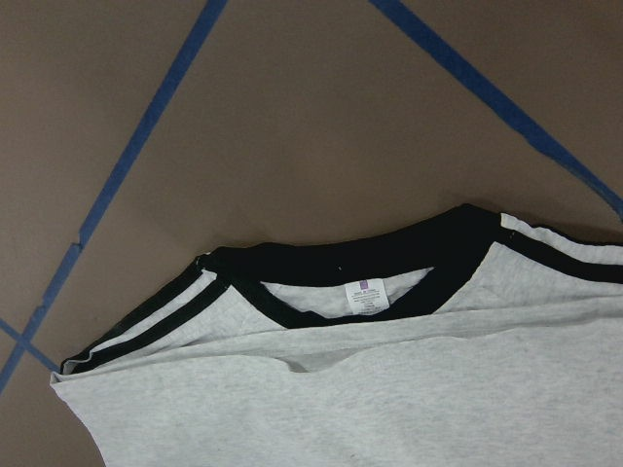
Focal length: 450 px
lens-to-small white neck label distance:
12 in.
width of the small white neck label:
1 in.
